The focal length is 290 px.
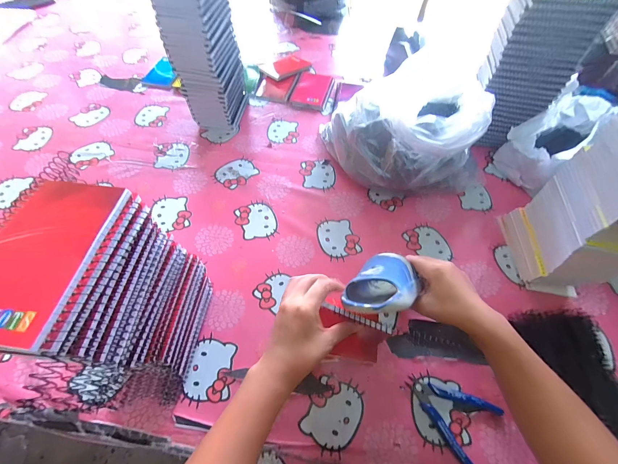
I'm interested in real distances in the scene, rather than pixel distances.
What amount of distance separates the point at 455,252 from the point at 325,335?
1.068ft

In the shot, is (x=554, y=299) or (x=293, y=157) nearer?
(x=554, y=299)

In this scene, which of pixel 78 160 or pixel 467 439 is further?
pixel 78 160

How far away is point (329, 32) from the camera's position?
965mm

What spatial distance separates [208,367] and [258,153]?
0.432 meters

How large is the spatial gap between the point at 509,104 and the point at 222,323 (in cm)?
66.3

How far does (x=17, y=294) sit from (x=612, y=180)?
63.0cm

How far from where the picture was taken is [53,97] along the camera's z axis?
0.729 m

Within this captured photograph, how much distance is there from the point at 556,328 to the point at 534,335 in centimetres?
3.0

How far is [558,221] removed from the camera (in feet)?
1.394

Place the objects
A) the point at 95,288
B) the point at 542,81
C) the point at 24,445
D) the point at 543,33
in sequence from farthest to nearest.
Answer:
the point at 24,445 → the point at 542,81 → the point at 543,33 → the point at 95,288

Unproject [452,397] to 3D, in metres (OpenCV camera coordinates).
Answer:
(0.193, 0.223, 0.386)

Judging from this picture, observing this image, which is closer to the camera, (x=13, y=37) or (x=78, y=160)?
(x=78, y=160)

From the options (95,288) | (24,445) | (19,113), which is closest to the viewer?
(95,288)

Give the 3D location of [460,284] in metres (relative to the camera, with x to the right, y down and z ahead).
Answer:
(0.184, 0.064, 0.346)

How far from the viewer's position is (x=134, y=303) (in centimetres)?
26.5

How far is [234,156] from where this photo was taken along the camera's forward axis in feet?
2.058

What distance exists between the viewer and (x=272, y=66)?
2.626 ft

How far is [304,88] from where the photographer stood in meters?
0.746

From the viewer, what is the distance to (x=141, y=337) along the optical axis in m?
0.285

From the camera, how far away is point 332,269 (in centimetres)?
49.1

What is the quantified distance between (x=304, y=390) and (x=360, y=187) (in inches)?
15.06

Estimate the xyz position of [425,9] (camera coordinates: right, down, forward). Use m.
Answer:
(0.577, -1.101, 1.421)
